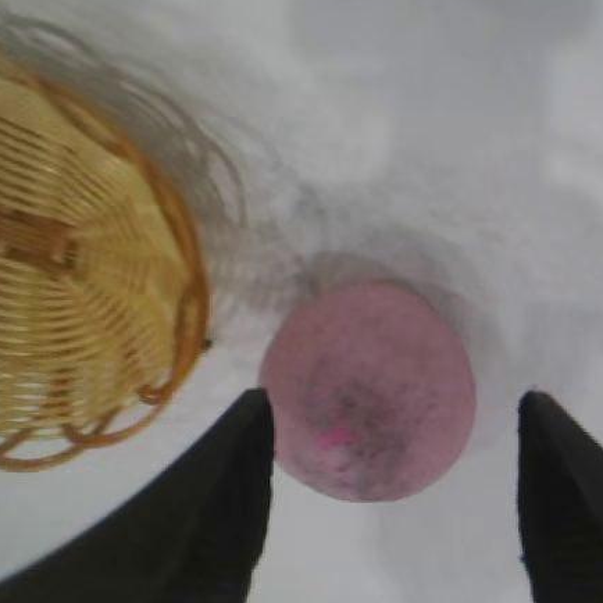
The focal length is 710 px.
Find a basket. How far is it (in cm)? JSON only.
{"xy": [81, 289], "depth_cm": 21.6}
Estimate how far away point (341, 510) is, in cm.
24.4
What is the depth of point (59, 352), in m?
0.22
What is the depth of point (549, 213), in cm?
21.2
